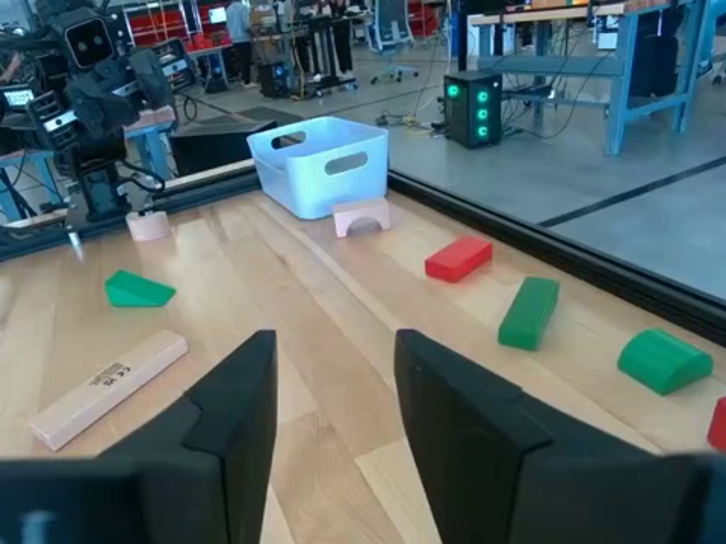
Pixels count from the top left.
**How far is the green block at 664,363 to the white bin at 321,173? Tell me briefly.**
15.4in

